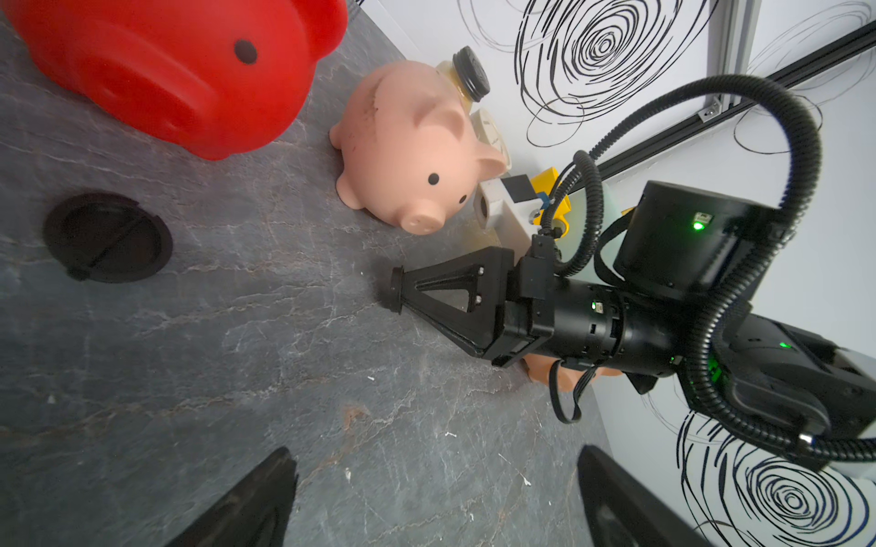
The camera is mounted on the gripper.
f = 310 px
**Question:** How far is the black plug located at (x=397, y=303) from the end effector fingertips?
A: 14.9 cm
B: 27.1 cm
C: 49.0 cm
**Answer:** A

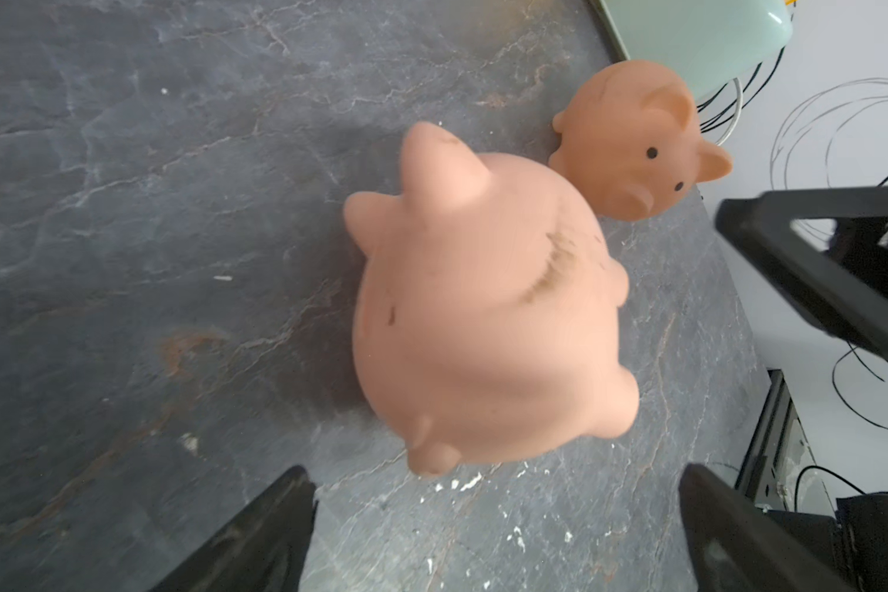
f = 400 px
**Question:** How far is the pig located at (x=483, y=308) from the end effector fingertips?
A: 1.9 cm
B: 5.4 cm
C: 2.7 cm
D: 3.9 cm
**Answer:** D

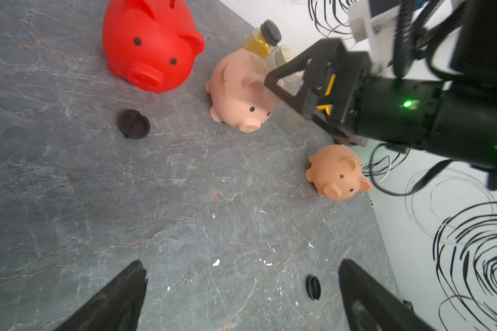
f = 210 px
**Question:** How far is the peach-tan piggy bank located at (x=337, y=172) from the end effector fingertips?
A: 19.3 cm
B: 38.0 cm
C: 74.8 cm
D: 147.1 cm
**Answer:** B

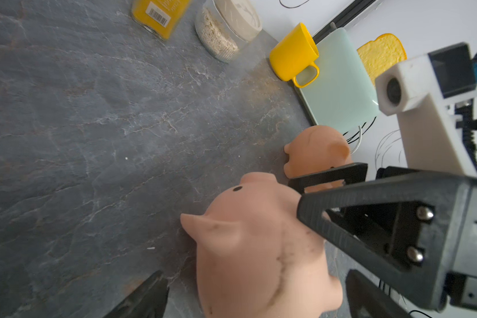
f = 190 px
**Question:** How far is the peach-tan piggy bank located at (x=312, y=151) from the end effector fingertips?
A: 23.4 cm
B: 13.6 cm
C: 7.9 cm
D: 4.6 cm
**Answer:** A

